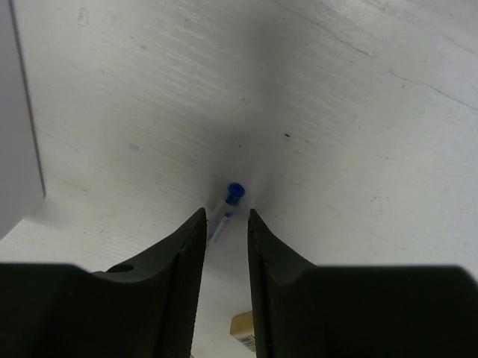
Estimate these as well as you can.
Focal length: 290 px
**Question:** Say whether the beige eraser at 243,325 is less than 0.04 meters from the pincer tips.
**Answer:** No.

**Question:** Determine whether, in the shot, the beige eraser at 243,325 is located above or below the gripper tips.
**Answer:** Below.

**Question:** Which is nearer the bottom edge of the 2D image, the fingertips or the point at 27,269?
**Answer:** The point at 27,269.

